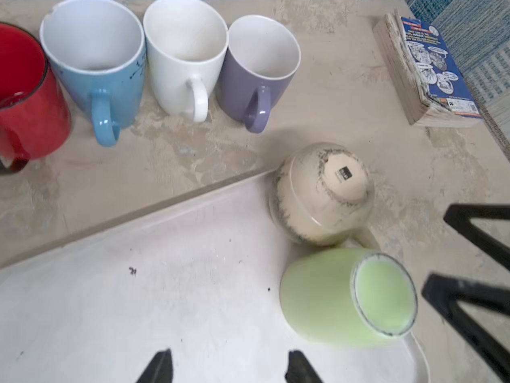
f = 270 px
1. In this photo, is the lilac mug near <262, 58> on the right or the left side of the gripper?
right
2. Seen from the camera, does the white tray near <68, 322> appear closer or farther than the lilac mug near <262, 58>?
closer
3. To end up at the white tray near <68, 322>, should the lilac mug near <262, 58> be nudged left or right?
left
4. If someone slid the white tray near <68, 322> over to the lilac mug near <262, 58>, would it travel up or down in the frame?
up
